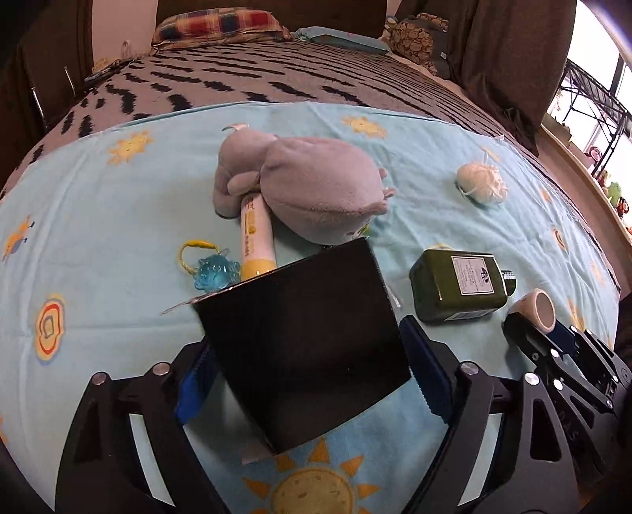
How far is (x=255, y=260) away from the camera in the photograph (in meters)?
0.126

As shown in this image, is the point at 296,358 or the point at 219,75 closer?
the point at 296,358

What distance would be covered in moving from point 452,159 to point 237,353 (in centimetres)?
31.8

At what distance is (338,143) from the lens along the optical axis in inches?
5.53

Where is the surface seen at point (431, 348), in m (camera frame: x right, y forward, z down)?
(0.045, 0.083, 0.037)

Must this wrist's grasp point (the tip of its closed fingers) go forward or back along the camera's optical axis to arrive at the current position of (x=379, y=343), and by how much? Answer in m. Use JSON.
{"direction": "back", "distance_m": 0.035}

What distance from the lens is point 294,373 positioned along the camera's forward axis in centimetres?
8.5

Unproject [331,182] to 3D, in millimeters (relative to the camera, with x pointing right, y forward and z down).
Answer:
(8, 125, -38)

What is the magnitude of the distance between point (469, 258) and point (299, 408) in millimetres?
131

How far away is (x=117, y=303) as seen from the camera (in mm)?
106

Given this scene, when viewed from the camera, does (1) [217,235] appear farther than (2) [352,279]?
Yes

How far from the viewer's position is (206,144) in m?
0.208

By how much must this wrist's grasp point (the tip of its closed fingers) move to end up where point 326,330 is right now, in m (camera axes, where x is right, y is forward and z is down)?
(0.004, -0.038, -0.005)

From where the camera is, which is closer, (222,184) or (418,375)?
(418,375)

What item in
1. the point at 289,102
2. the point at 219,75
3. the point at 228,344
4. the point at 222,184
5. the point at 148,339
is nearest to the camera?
the point at 228,344

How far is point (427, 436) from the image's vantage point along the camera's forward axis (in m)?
0.091

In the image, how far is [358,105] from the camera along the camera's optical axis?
326 mm

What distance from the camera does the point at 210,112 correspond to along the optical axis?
25.5 cm

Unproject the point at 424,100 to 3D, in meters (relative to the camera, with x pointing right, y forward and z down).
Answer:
(0.267, 0.468, -0.380)

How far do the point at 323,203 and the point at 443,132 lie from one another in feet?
1.107

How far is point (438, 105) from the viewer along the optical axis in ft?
1.577

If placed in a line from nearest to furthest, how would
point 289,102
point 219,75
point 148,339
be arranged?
point 148,339 < point 289,102 < point 219,75

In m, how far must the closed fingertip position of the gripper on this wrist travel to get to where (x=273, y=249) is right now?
0.045

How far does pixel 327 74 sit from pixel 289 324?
551 millimetres

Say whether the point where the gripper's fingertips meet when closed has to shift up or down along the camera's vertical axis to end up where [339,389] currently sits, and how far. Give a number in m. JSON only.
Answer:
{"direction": "down", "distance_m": 0.020}

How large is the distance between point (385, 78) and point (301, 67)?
253 mm

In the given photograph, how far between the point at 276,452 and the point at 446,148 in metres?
0.372
